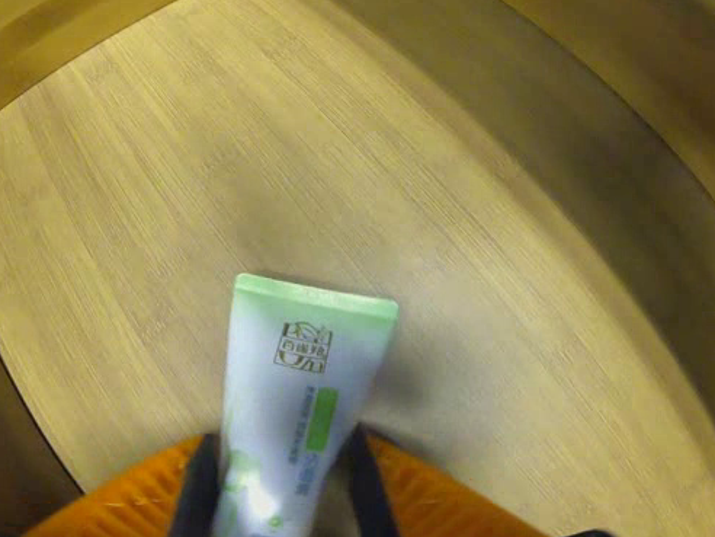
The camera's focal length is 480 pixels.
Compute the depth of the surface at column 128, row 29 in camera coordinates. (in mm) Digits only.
196
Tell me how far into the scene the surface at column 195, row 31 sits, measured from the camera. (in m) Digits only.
0.198
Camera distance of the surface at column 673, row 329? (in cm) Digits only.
17.3
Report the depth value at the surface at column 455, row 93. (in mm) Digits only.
198
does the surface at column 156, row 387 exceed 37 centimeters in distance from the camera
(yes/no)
no
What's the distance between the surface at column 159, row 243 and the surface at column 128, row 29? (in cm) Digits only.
14.1
